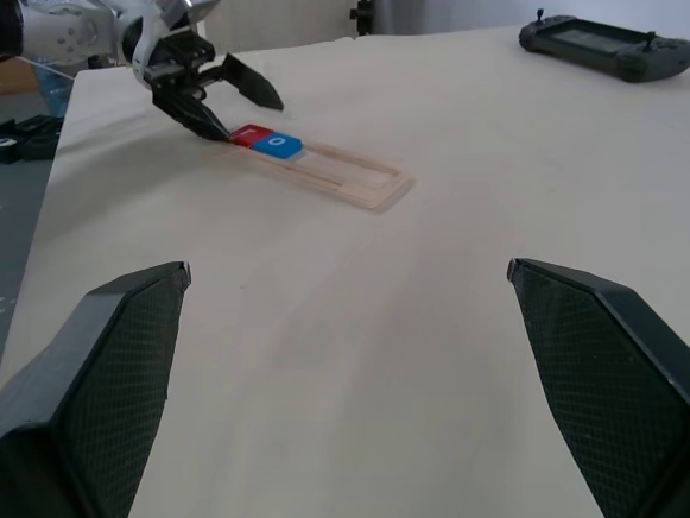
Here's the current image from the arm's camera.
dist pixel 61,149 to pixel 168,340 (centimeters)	41.6
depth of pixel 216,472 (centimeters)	17.5
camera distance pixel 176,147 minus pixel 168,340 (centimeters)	32.2
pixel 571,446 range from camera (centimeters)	8.2
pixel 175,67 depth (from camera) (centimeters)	37.1
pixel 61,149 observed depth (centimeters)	41.8
